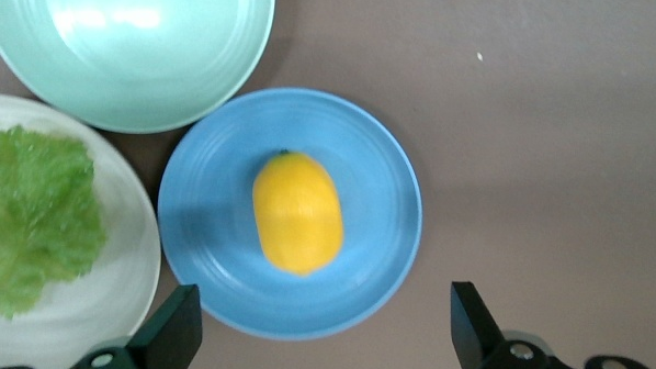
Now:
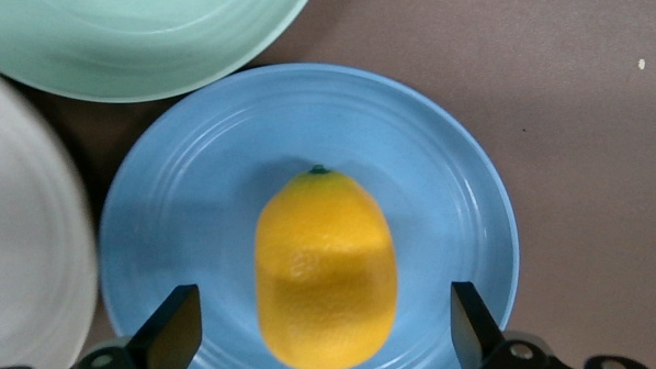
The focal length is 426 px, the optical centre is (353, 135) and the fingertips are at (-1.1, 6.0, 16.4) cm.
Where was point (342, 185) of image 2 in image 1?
[299, 157]
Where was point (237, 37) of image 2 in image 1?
[224, 80]
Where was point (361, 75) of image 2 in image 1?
[304, 92]
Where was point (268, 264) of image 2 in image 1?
[261, 209]
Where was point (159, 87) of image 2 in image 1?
[180, 118]
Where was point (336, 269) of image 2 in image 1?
[301, 205]
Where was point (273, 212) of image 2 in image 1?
[260, 180]
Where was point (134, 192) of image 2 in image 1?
[175, 186]
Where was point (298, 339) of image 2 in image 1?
[285, 249]
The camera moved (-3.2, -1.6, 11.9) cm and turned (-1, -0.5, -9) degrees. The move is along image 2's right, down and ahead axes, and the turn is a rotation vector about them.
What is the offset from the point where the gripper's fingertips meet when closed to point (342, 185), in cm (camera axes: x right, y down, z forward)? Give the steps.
In image 1: (299, 157)
Lens distortion: small
Without the rotation = (299, 157) rotated by (1, 0.5, 9) degrees = (301, 141)
Parallax in y = 141 - 185 = -44 px
Pixels from centre = 141 - 135 = 6 px
Depth = (focal length × move down - pixels from centre × move ahead) / parallax = (426 × (-1.6) - 6 × 11.9) / (-44) = (-681.6 - 71.4) / (-44) = -753 / (-44) = 17.1 cm
Right of the camera = (x - centre x) × depth / focal length = (342 - 353) × 17.1 / 426 = -0.4 cm
Down from the camera = (y - centre y) × depth / focal length = (185 - 135) × 17.1 / 426 = 2.0 cm
From the fingertips = (right, down, depth) - fingertips = (-0.4, 2.0, 17.1) - (-1.1, 6.0, 16.4) = (0.7, -4.0, 0.7) cm
If I closed now, would that point be between the fingertips? no
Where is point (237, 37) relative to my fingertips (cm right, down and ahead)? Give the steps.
In image 1: (224, 80)
Lens distortion: small, but the point shifts too little to triangulate reliably
Depth ≈ 18.6 cm
Right of the camera = (x - centre x) × depth / focal length = (237 - 353) × 18.6 / 426 = -5.1 cm
Down from the camera = (y - centre y) × depth / focal length = (37 - 135) × 18.6 / 426 = -4.3 cm
From the fingertips = (right, down, depth) - fingertips = (-5.1, -4.3, 18.6) - (-1.1, 6.0, 16.4) = (-4.0, -10.3, 2.2) cm
If I closed now, would that point be between the fingertips? no
